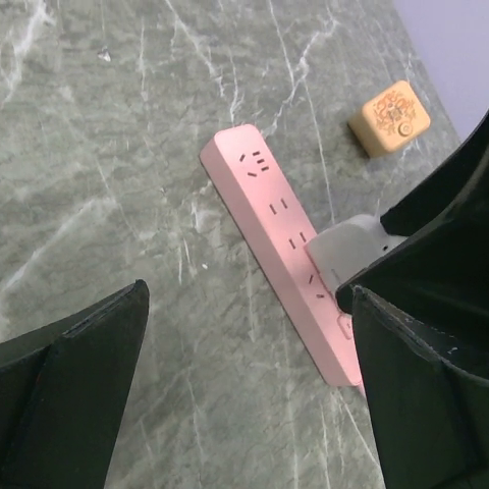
> tcp to the tan cube along the approach axis, how far
A: 109 centimeters B: 27 centimeters C: 13 centimeters D: 54 centimeters
B
> In this picture, how far from the camera is the long pale-pink plastic power strip?
A: 19 centimeters B: 28 centimeters
B
> How much do the fingers need to go left or right to get in line with the tan cube?
A: right: 13 centimeters B: left: 13 centimeters
A
